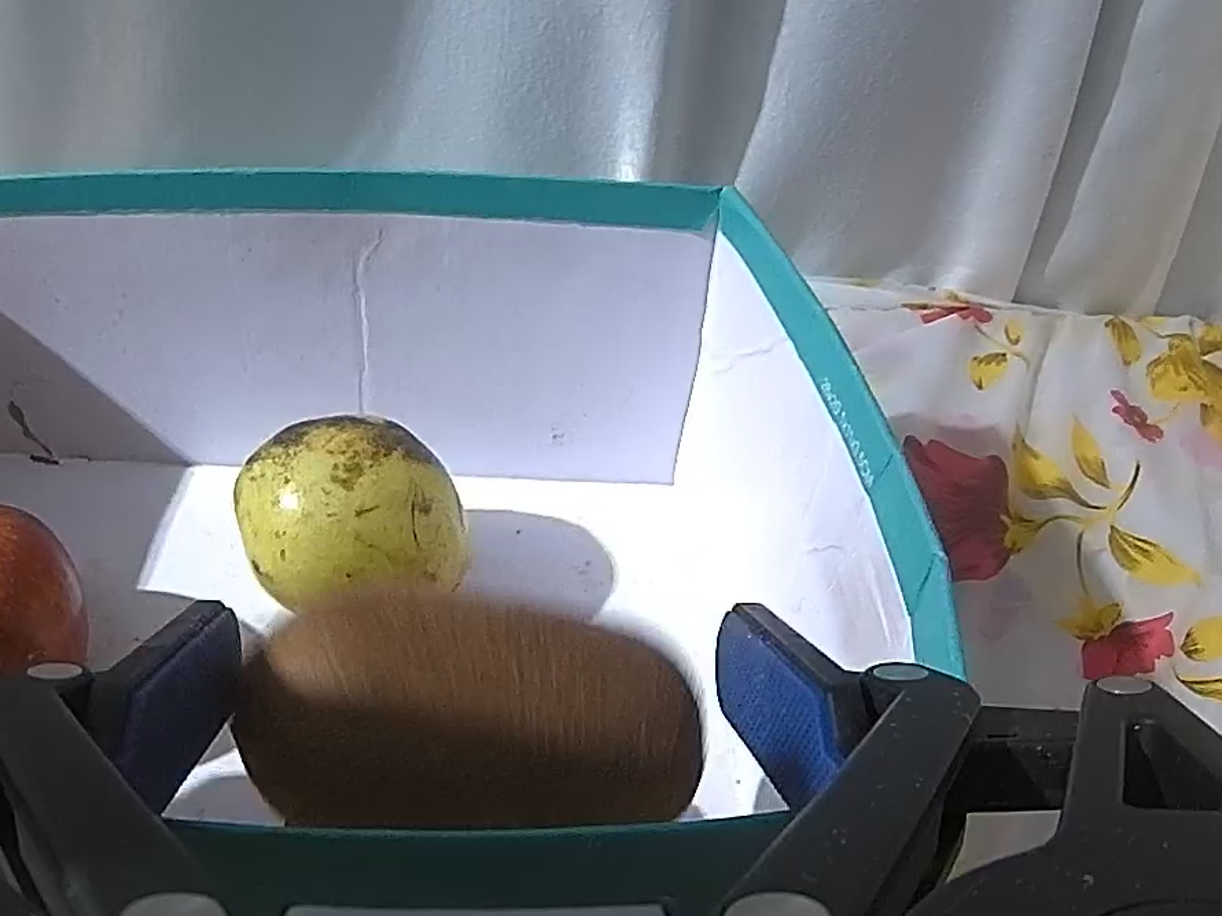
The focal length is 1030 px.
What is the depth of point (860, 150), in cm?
40.1
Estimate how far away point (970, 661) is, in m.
0.264
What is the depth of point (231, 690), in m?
0.120
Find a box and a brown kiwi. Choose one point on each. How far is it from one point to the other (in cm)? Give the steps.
Box: at (655, 425), depth ≈ 32.1 cm
Brown kiwi: at (404, 710), depth ≈ 11.4 cm
Gap in the image plane ≈ 6.9 cm
Depth gap = 32.1 - 11.4 = 20.7 cm
Straight-line distance = √(gap in the image plane² + depth gap²) = √(6.9² + 20.7²) = 21.8 cm
